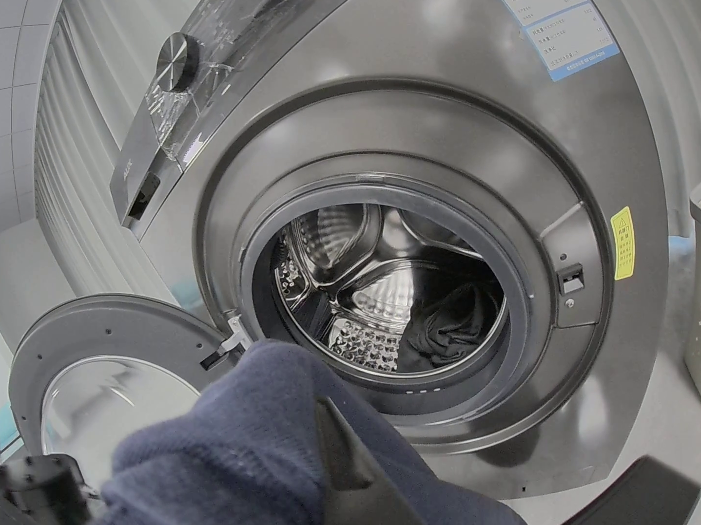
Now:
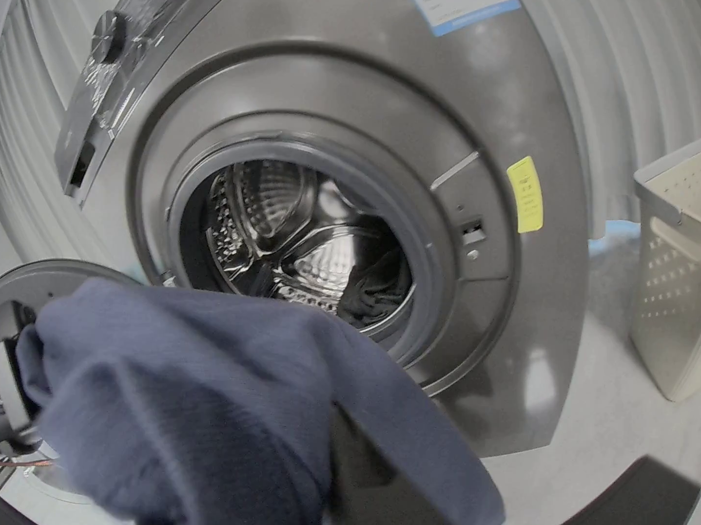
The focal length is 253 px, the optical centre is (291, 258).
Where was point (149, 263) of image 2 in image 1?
[213, 300]
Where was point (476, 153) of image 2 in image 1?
[582, 202]
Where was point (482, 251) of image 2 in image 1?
[579, 299]
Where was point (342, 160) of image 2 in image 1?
[449, 207]
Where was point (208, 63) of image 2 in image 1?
[298, 96]
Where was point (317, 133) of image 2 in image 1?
[420, 177]
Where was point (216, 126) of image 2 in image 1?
[305, 165]
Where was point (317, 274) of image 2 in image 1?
[373, 306]
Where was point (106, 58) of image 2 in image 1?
[176, 86]
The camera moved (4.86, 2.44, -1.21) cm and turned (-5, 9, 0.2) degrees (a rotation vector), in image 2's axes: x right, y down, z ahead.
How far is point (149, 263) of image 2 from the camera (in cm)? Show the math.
In image 1: (213, 300)
Lens distortion: too large to triangulate
Depth by eye ≈ 37.5 cm
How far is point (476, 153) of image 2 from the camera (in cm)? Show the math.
In image 1: (582, 202)
Lens distortion: too large to triangulate
Depth by eye ≈ 14.6 cm
